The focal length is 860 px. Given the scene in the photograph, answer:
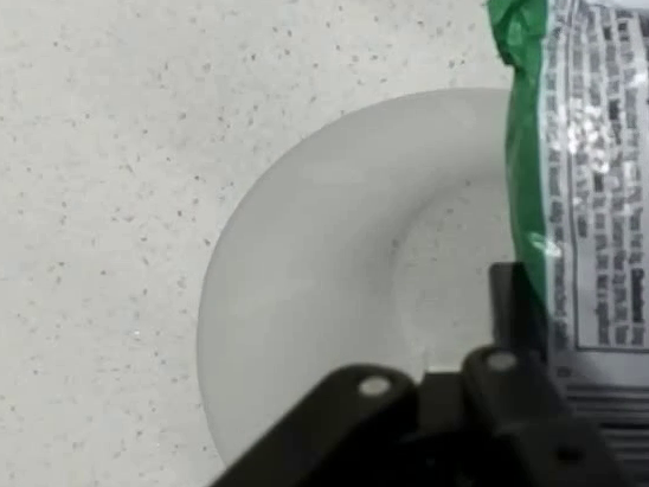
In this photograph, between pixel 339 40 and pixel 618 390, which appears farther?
pixel 339 40

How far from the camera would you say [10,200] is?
42.5 centimetres

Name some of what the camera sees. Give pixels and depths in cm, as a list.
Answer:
- green packet (631, 164): 14.6 cm
- bowl (287, 256): 32.5 cm

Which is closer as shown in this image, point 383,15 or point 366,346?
point 383,15

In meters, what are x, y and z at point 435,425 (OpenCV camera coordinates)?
(0.016, 0.026, 0.122)

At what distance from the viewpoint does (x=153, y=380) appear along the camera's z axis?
430 mm

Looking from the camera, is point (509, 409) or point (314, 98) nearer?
point (509, 409)

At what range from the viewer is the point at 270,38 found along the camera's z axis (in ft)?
1.178

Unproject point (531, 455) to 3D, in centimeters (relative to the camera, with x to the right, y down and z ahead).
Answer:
(2.3, 2.4, 9.4)

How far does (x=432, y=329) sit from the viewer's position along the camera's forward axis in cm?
37.4

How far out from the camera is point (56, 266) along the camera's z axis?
0.428 m

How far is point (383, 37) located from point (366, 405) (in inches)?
9.78

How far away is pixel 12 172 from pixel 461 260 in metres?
0.210

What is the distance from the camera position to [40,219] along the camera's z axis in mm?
423

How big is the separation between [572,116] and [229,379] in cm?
21.7

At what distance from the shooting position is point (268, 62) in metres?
0.362

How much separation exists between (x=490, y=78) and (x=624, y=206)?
7.71 inches

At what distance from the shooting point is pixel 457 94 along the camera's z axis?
0.270 meters
